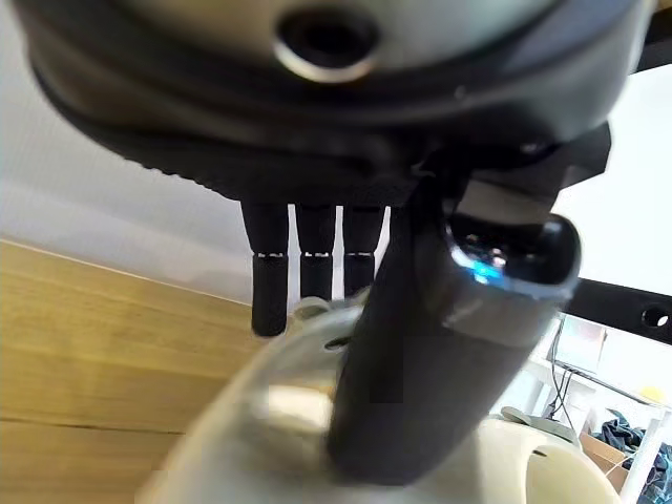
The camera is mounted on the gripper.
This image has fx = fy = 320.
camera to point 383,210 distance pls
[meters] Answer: 0.150
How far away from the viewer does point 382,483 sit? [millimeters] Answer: 87
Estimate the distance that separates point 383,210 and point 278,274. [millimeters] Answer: 58
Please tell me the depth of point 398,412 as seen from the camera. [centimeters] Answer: 7.2
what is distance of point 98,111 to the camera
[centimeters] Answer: 5.1
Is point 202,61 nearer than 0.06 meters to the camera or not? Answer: Yes.
